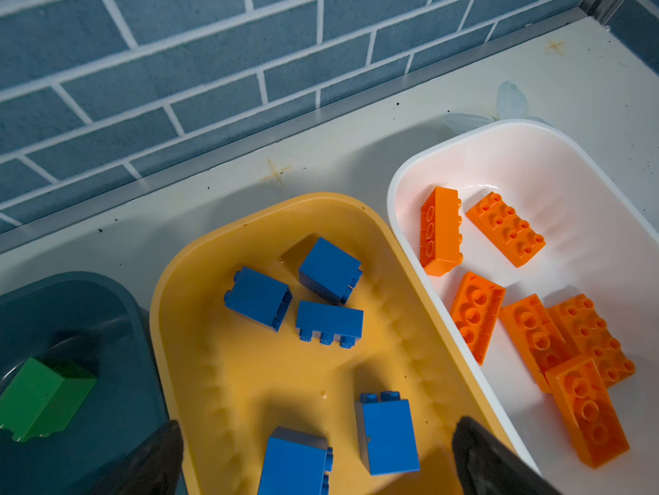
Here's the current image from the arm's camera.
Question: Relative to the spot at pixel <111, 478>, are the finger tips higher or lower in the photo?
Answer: Higher.

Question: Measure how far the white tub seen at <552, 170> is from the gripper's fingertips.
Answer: 26.1 cm.

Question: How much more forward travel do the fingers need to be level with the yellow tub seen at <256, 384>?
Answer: 9.1 cm.

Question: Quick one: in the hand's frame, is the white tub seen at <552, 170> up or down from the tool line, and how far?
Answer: 5.3 cm up.

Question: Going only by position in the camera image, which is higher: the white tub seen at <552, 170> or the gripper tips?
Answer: The white tub seen at <552, 170>.

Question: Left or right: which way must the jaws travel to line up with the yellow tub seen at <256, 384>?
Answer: Left.

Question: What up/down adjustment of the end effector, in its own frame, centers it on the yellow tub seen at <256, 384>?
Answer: 8.1 cm down.

